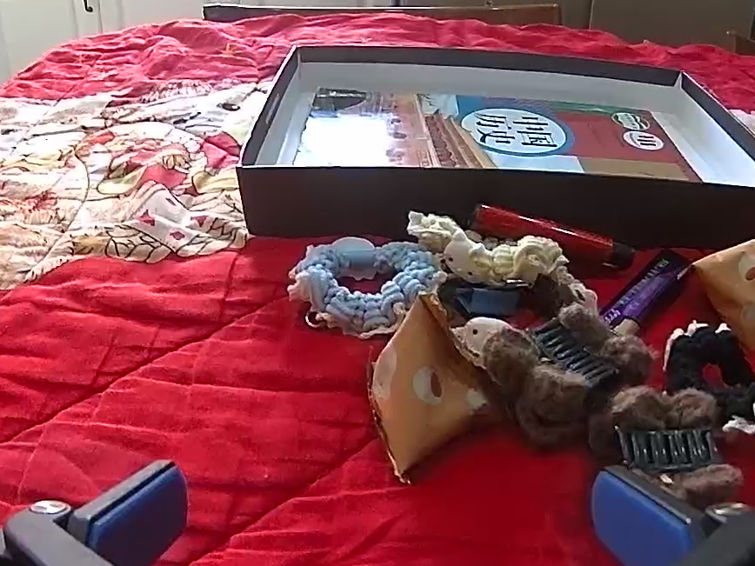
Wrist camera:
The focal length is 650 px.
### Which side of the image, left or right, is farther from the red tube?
left

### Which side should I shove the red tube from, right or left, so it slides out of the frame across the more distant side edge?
right

